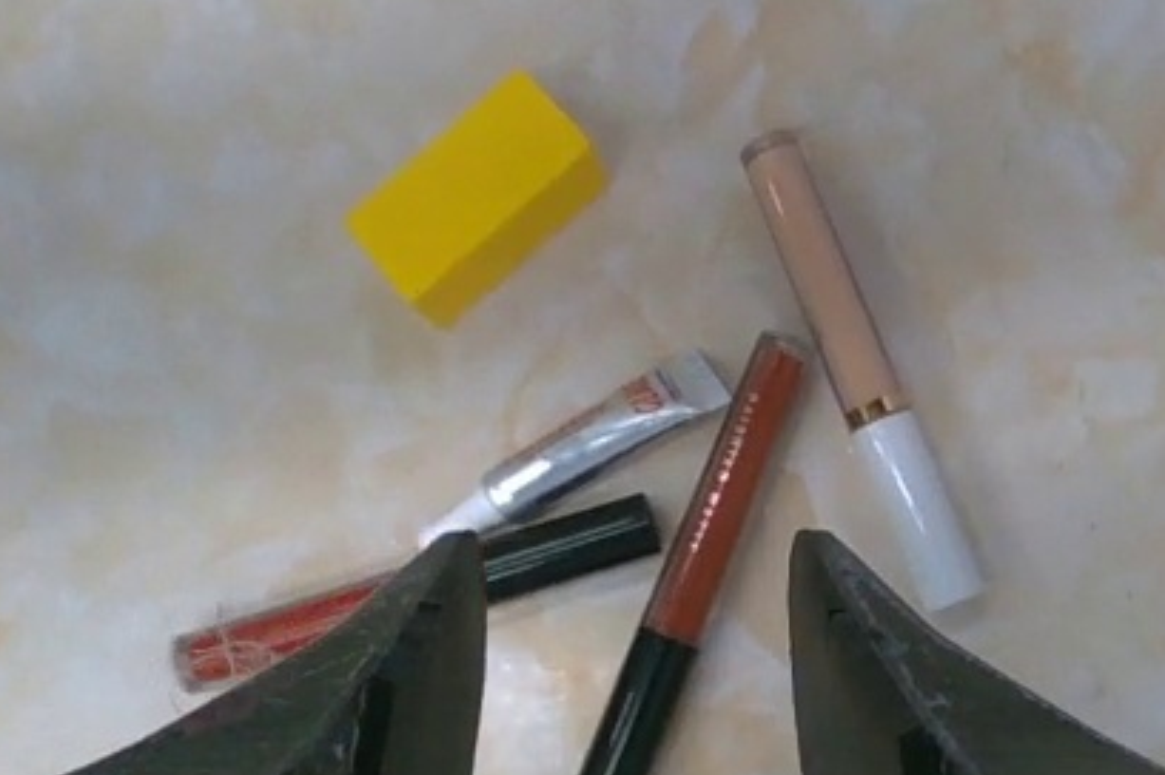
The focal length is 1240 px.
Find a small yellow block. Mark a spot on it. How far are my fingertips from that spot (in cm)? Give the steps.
Where the fingertips would meet: at (637, 563), depth: about 14.9 cm
Small yellow block: at (462, 212), depth: about 25.2 cm
Forward = object depth - fingertip depth = 25.2 - 14.9 = 10.3 cm
Right of the fingertips: about -3.8 cm
Down from the fingertips: about -5.7 cm
Distance = sqrt(forward^2 + right^2 + down^2) = sqrt(10.3^2 + (-3.8)^2 + (-5.7)^2) = 12.4 cm
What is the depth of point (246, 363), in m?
0.276
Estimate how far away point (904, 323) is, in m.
0.264
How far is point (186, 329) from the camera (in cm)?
27.9
